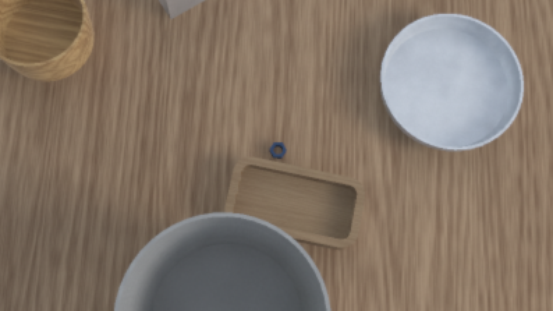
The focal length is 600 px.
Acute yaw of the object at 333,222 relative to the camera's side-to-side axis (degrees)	11°
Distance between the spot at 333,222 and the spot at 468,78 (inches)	7.0 in
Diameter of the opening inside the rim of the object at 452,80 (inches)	4.7 in
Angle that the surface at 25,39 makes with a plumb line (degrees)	90°
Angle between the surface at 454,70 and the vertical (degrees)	90°
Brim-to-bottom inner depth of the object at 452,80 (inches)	0.6 in
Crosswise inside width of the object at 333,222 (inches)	1.8 in
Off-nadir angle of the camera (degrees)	15°
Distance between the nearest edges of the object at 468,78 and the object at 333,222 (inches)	2.4 in
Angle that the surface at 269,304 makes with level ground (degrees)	0°
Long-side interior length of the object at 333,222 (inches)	3.8 in
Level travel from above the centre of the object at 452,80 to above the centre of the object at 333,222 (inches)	6.8 in
